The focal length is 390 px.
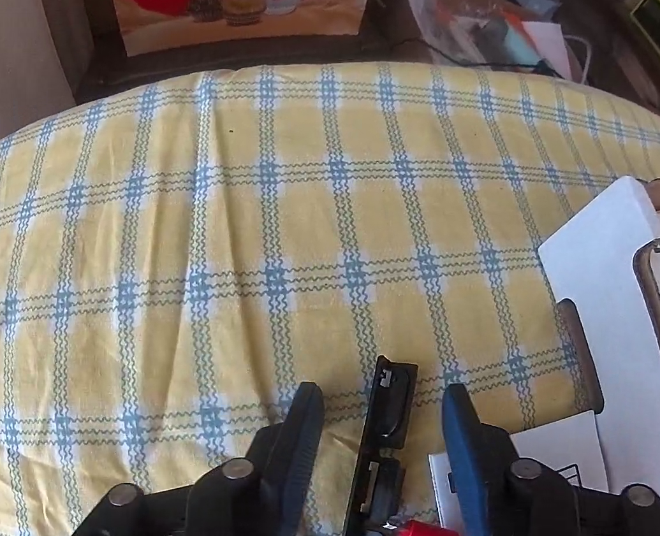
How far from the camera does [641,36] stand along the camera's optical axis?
395 millimetres

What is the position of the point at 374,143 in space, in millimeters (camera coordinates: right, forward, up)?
(19, 171, 57)

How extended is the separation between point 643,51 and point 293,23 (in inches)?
20.63

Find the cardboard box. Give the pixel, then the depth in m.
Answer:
(608,293), 0.118 m

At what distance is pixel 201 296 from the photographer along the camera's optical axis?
5.26 inches

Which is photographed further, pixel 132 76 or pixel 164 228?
pixel 132 76

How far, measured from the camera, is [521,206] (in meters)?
0.170

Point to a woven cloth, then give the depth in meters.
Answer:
(193, 242), 0.142 meters

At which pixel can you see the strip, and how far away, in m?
[375,484], 0.112 m

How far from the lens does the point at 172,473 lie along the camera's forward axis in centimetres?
10.8

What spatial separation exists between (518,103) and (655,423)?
0.183 metres

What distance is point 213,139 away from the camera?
158mm

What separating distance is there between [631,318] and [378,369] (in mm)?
91

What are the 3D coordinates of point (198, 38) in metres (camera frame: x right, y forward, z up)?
(-0.180, 0.432, 0.298)

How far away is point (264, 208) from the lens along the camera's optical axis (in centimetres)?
15.1

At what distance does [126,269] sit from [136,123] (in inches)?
2.83

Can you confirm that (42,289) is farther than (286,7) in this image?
No

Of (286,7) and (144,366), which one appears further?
(286,7)

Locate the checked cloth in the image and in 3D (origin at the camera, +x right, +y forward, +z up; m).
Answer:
(161, 268), at (-0.062, 0.136, 0.001)

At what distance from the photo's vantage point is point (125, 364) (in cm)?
12.1

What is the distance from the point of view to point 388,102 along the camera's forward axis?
7.13 inches
